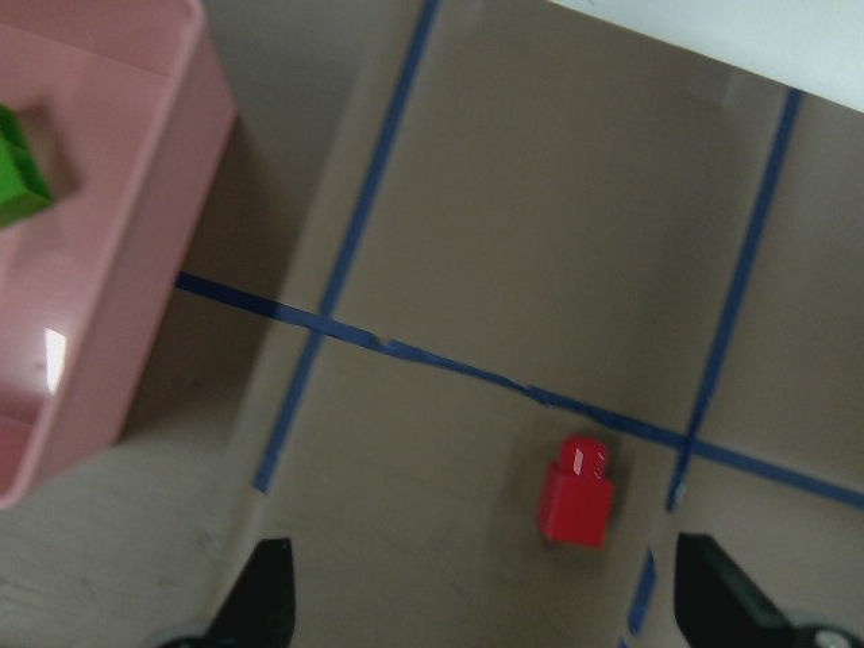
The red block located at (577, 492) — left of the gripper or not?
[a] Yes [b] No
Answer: b
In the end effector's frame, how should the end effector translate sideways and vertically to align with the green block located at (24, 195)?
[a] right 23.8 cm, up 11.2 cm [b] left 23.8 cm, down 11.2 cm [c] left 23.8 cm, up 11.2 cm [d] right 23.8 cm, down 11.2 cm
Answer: c
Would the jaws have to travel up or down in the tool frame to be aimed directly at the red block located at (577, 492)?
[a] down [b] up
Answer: a
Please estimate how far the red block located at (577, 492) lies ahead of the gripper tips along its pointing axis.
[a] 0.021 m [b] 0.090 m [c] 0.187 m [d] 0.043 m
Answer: c
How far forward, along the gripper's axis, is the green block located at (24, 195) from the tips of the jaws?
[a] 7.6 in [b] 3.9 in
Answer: a
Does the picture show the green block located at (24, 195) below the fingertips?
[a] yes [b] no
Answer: b
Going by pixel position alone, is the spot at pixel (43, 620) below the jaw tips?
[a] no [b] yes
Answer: b
